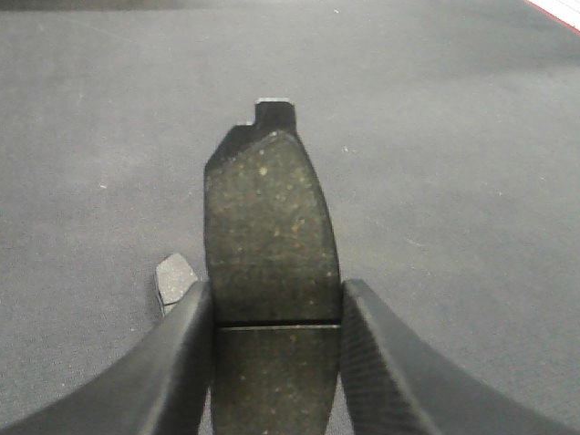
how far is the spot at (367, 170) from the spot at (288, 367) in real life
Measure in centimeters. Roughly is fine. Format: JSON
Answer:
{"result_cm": 42}
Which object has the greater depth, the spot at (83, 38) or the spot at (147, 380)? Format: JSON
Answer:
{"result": "spot at (83, 38)"}
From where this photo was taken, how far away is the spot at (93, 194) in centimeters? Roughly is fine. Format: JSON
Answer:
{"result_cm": 45}
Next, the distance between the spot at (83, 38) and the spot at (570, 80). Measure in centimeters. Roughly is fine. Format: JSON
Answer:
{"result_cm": 77}
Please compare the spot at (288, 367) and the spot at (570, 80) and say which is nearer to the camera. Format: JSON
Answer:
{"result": "spot at (288, 367)"}
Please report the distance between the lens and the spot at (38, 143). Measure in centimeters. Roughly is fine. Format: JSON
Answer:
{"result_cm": 49}
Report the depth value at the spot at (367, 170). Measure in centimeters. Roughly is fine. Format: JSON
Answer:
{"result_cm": 52}
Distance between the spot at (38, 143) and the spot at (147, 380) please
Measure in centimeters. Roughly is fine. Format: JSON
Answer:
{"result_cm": 50}
